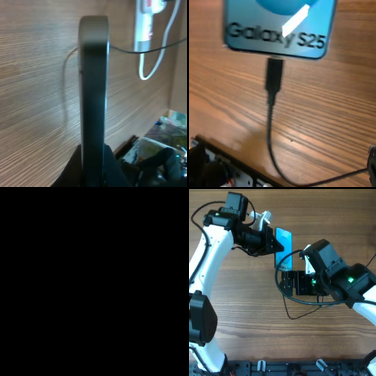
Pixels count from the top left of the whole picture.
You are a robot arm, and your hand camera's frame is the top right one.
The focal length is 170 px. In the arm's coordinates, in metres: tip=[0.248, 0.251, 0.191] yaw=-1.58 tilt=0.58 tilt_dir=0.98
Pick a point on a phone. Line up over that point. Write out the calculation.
Phone: at (279, 23)
Spot straight below the gripper: (347, 101)
Offset right in the image ≈ -0.012 m
Offset up in the image ≈ 0.076 m
Image right, in the arm's axes = (cos(yaw), sin(yaw)) = (cos(-1.58), sin(-1.58)) = (-0.009, -1.000)
Image up, in the arm's axes = (-sin(yaw), cos(yaw)) = (1.000, -0.009)
Move = offset right × image right + offset up × image up = -0.012 × (-0.009, -1.000) + 0.076 × (1.000, -0.009) = (0.076, 0.011) m
Target = tip + move = (0.248, 0.251) + (0.076, 0.011) = (0.324, 0.262) m
Distance to move = √(0.076² + 0.011²) = 0.077 m
Lined up to begin with (within 0.02 m)? 0.077 ≥ 0.02, so no
